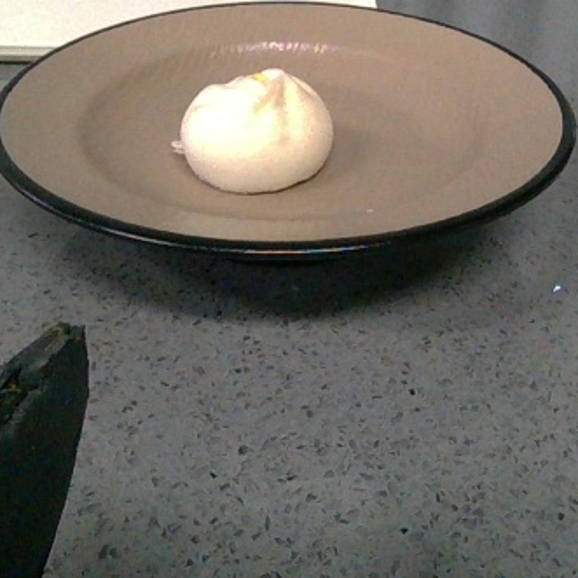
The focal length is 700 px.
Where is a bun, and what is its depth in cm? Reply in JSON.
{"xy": [257, 130], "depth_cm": 24.7}
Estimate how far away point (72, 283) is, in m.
0.254
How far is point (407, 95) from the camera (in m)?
0.329
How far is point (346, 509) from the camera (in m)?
0.177
